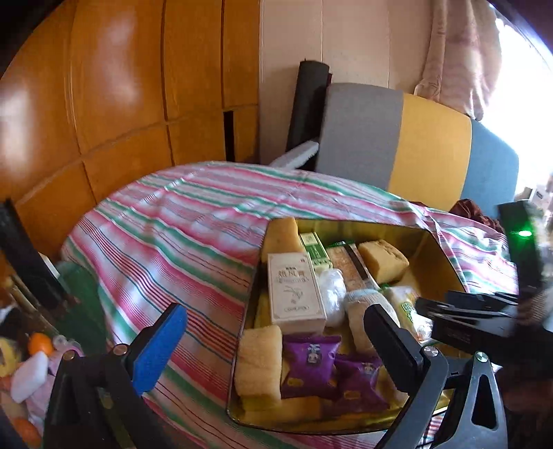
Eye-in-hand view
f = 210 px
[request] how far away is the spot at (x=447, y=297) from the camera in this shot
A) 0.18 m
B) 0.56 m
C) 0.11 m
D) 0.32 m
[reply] A) 0.18 m
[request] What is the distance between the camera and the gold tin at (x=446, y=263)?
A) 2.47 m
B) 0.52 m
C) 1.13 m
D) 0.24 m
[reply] D) 0.24 m
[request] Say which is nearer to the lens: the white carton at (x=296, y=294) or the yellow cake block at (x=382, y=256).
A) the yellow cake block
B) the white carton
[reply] B) the white carton
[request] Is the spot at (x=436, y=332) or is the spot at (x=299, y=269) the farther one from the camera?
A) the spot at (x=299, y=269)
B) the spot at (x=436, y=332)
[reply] A) the spot at (x=299, y=269)
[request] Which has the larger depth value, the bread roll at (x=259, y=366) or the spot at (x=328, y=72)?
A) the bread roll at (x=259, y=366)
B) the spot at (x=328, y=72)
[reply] B) the spot at (x=328, y=72)
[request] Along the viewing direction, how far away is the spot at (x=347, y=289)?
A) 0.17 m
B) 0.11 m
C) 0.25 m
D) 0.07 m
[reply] C) 0.25 m
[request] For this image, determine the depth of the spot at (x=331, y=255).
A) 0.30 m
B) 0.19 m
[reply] A) 0.30 m
